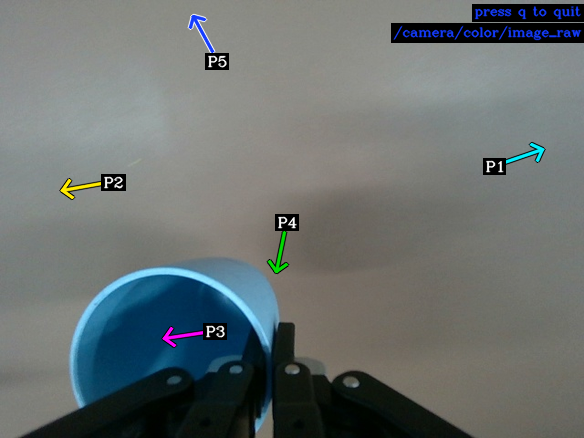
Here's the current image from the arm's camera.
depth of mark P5 Around 293 mm.
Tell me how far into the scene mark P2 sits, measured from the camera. Approximately 325 mm.
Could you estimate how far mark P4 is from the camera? That's 358 mm.
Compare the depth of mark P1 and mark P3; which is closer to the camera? Mark P3, I think.
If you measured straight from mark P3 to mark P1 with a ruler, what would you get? It's about 369 mm.
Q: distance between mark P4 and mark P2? 214 mm or so.
